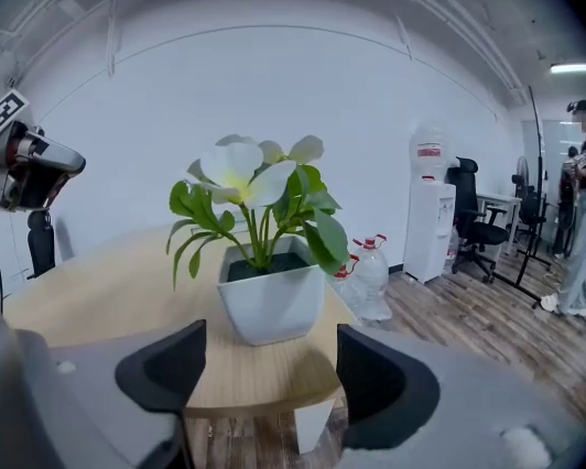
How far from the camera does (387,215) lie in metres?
1.309

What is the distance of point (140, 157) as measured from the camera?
763 millimetres

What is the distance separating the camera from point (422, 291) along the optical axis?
3.995ft

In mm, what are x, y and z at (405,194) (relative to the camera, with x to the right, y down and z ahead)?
(969, -349, 1312)

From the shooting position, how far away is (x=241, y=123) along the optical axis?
89.1 centimetres

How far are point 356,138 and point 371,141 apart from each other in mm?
136

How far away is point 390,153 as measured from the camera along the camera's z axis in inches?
46.61

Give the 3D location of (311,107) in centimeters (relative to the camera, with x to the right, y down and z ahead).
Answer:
(13.9, -83.0, 96.4)

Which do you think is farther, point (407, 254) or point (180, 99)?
point (407, 254)

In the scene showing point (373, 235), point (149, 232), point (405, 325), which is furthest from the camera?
point (373, 235)

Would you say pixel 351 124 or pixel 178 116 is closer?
pixel 178 116

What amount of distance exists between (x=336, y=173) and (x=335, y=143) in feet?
0.662

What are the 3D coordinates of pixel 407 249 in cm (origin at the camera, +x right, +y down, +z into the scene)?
(106.8, 12.5, 143.4)

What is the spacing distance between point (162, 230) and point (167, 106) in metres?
0.810

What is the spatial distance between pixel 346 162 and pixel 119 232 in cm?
169.4

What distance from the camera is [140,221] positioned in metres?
0.855

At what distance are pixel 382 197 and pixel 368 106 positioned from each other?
0.698 metres

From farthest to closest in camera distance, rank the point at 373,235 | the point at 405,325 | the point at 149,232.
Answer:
the point at 373,235
the point at 405,325
the point at 149,232

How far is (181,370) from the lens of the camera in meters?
0.051

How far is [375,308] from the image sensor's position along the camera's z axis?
101.5 centimetres

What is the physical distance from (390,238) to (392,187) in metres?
0.425

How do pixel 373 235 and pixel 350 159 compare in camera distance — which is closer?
pixel 350 159

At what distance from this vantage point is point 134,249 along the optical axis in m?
0.431
